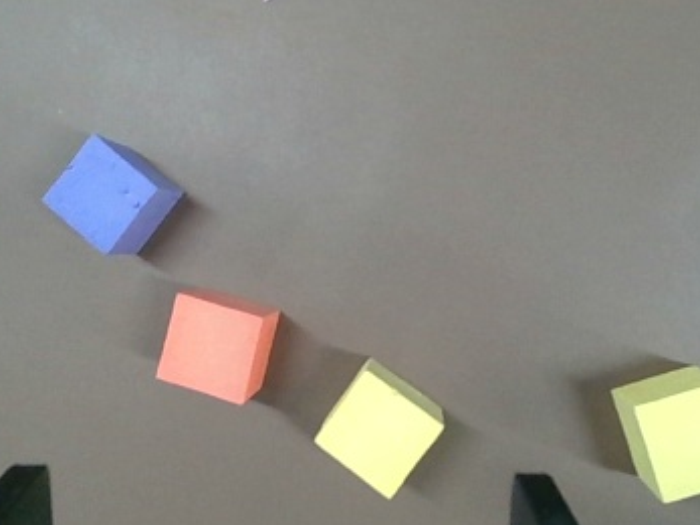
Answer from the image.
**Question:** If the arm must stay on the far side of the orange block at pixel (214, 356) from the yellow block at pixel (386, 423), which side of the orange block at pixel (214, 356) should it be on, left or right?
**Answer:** left

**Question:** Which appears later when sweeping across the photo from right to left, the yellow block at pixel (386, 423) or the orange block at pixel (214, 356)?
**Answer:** the orange block

